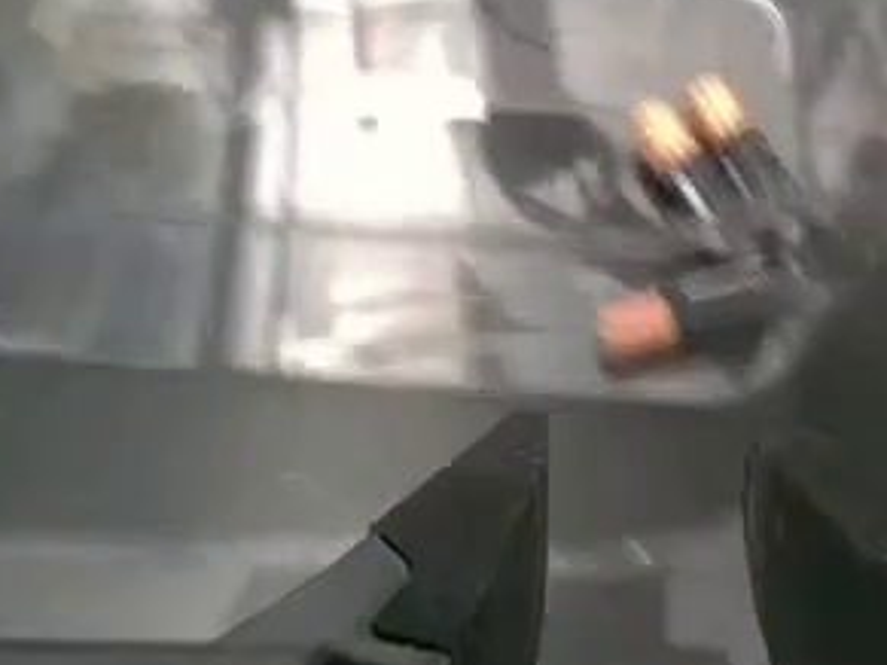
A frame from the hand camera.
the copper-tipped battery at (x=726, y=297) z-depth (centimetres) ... 26.3
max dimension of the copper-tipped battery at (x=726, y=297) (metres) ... 0.055
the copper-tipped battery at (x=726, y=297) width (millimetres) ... 20
